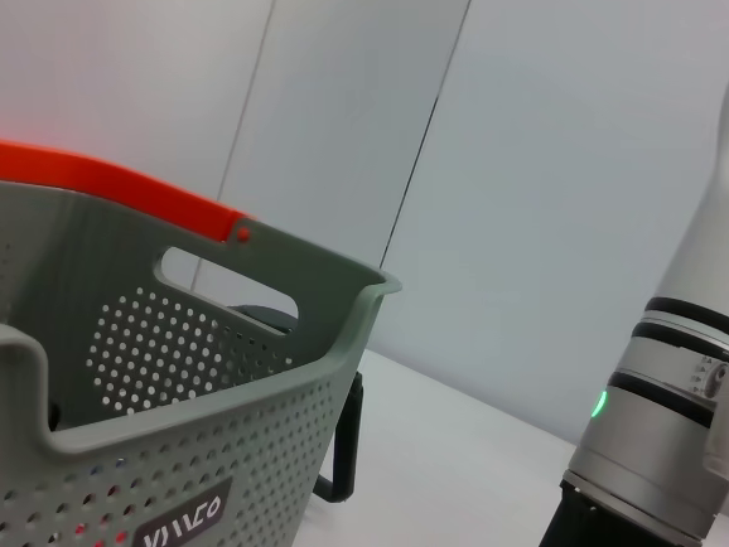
<question>Please determine how far apart the spot at pixel (574, 320) and the spot at pixel (151, 437) are. Use millimetres.</question>
<answer>751</answer>
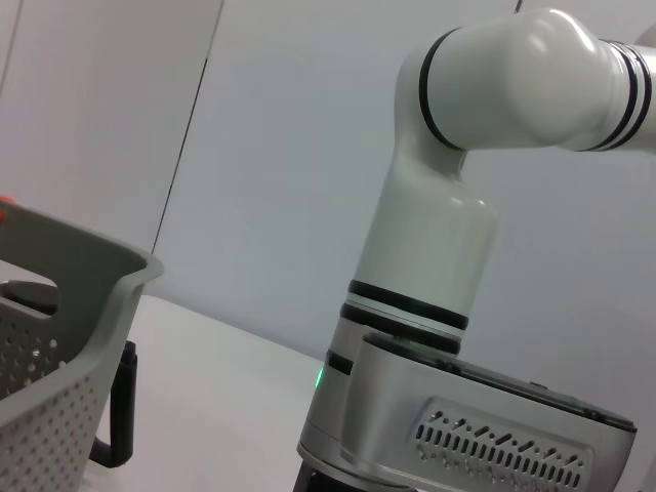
<question>Please determine how far apart the spot at pixel (315, 320) and the spot at pixel (98, 351) are. Use millimetres.</question>
<answer>624</answer>
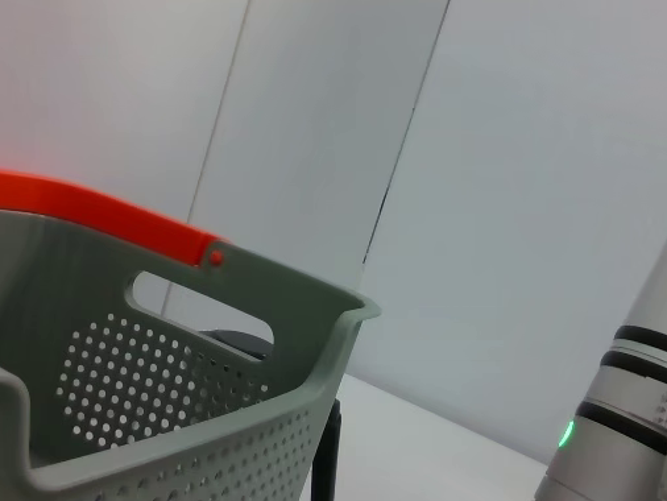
<question>Please determine how far apart the spot at pixel (630, 220) and the spot at pixel (189, 472) are. Use millimetres.</question>
<answer>729</answer>
